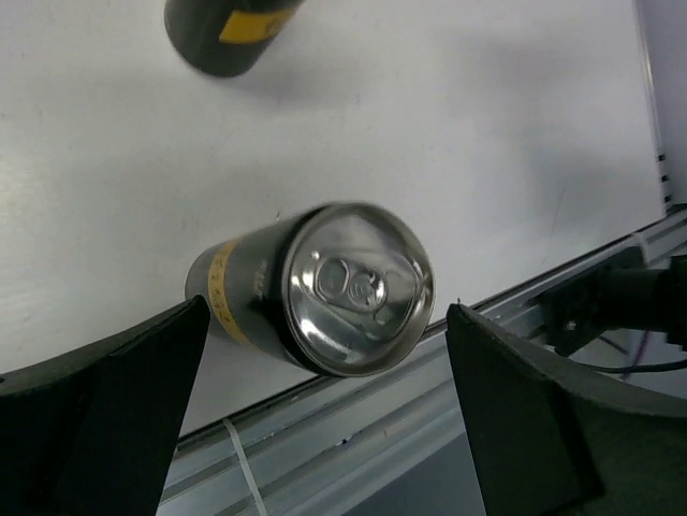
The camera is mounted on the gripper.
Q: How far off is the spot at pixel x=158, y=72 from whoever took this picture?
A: 23.2 cm.
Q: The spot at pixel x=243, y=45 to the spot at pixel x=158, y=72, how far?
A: 5.7 cm.
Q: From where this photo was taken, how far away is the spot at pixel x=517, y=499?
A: 8.9 cm.
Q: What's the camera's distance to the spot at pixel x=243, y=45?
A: 21.1 cm.
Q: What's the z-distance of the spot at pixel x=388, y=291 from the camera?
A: 13.4 cm.
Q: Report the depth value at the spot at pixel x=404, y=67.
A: 32.6 cm.
